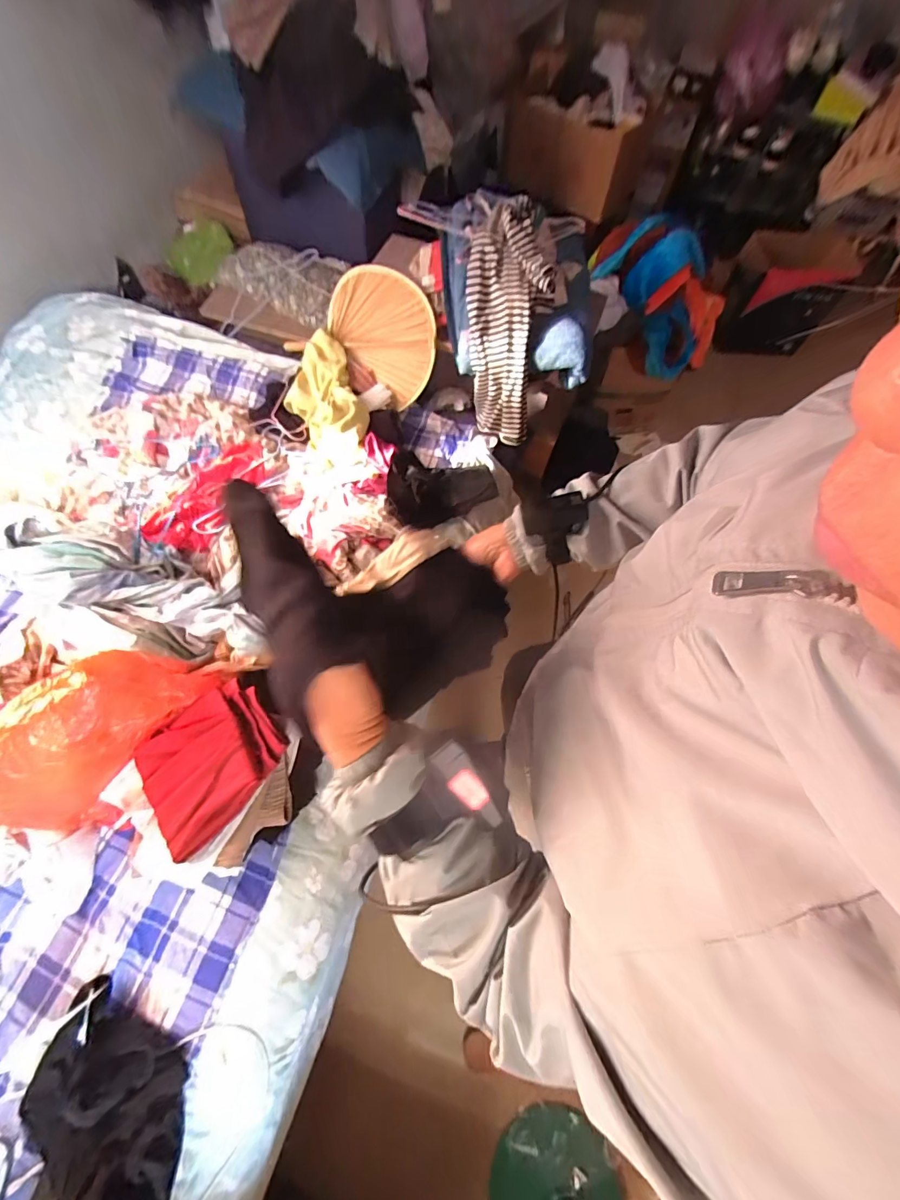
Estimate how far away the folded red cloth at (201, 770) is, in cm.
75.4
